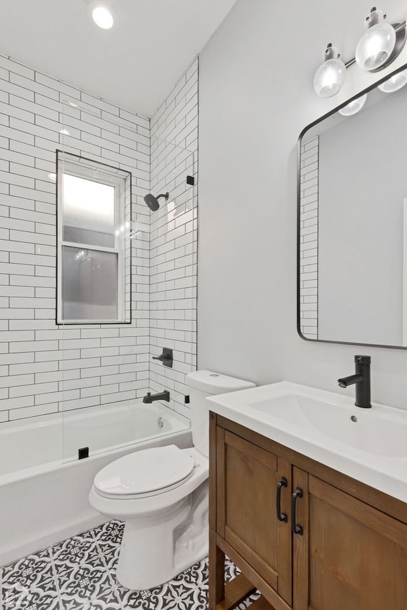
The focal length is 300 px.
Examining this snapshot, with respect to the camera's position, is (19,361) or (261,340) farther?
(19,361)

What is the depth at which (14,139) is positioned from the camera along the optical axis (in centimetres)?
218

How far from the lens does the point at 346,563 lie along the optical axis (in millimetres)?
702

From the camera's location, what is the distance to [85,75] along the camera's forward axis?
7.45 ft

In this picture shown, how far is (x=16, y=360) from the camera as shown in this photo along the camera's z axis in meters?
2.17

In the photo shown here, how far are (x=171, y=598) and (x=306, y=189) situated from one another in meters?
1.83

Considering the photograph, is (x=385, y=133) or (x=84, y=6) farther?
(x=84, y=6)

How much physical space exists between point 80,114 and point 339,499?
2.59 meters

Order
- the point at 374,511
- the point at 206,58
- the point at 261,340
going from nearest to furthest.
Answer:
1. the point at 374,511
2. the point at 261,340
3. the point at 206,58

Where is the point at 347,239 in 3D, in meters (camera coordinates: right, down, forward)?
(0.55, -0.25, 1.15)

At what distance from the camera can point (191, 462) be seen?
4.90 ft

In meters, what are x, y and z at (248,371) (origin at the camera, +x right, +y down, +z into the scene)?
(0.24, 0.35, 1.62)

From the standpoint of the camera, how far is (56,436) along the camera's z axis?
7.25 ft

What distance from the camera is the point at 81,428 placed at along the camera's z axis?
1861mm

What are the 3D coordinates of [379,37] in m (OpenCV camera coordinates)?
(0.58, -0.88, 0.99)

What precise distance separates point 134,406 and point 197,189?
1632 millimetres

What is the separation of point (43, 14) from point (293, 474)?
8.85 ft

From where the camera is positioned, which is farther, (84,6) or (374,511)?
(84,6)

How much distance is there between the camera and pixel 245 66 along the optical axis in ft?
5.50

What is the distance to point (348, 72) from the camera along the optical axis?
1.15 meters

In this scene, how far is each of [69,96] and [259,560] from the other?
3050 millimetres

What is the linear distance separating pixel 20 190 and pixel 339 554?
8.65ft

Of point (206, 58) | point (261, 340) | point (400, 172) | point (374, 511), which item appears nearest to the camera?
point (374, 511)
